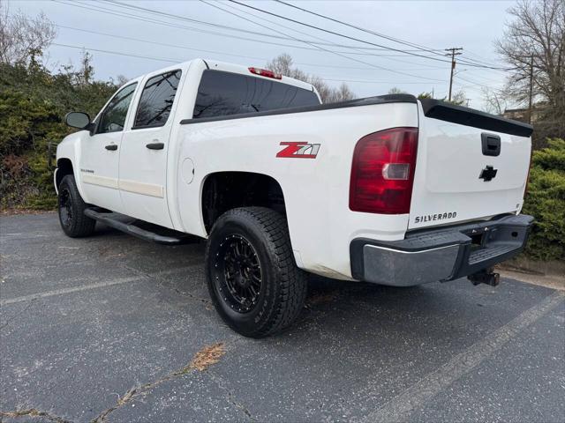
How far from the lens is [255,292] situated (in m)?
2.72

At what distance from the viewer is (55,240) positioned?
565 centimetres

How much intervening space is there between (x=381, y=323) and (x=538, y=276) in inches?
109

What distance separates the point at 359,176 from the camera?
2.04 meters

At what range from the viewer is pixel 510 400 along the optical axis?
2209 millimetres

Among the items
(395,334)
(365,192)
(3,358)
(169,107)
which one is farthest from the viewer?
(169,107)

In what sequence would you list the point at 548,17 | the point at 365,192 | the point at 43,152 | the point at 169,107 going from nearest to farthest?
the point at 365,192 → the point at 169,107 → the point at 43,152 → the point at 548,17

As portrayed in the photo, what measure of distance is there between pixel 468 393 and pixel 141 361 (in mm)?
2004

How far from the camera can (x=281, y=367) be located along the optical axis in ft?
8.04

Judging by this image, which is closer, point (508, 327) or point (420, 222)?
point (420, 222)

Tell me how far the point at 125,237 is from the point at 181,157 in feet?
10.5

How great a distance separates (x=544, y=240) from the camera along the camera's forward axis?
4570mm

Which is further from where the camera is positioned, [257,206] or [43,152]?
[43,152]

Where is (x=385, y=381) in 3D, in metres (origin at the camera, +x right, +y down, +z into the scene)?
(0.63, 1.03, 2.35)

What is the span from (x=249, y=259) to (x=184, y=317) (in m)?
0.86

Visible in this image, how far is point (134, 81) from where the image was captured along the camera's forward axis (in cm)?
434

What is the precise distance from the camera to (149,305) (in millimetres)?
3379

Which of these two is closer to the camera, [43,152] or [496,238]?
[496,238]

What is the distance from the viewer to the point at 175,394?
7.10 ft

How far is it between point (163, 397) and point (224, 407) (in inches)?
13.8

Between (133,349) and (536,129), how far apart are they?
847 inches

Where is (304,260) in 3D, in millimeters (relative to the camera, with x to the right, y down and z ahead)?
(133, 301, 2375)

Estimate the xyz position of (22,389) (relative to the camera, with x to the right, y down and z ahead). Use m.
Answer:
(-1.47, 1.00, 2.18)
